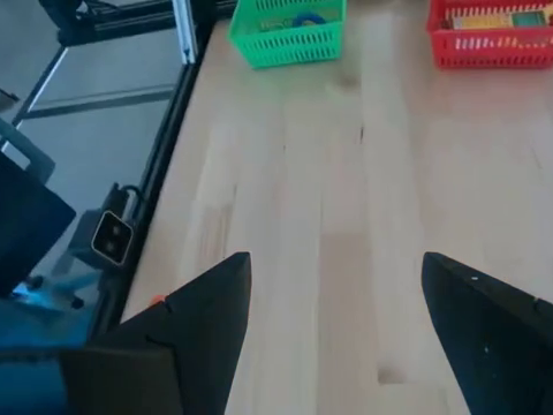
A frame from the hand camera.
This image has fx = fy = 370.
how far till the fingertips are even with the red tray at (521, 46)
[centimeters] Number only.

33.5

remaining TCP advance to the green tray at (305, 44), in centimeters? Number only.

42.4

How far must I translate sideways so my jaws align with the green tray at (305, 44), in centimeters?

1.2 left

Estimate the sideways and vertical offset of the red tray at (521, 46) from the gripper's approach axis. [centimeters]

21.9 right / 7.5 up

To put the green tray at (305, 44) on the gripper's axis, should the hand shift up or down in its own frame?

up

